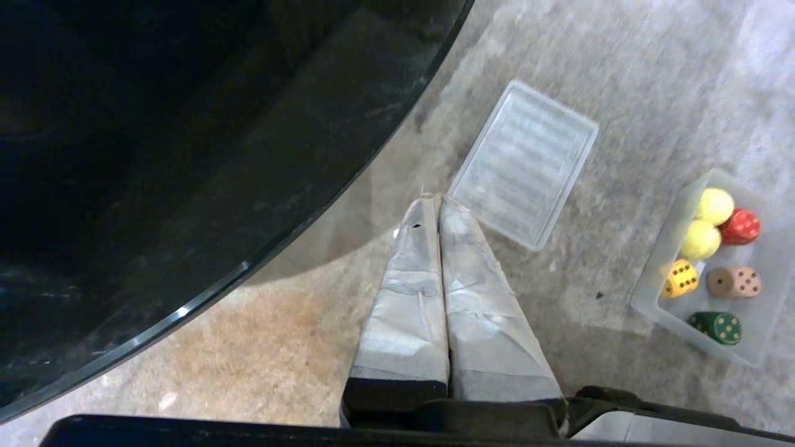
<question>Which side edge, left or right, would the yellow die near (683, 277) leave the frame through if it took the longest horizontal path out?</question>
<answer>Left.</answer>
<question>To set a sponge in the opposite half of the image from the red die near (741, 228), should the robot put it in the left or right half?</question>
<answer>Left.</answer>
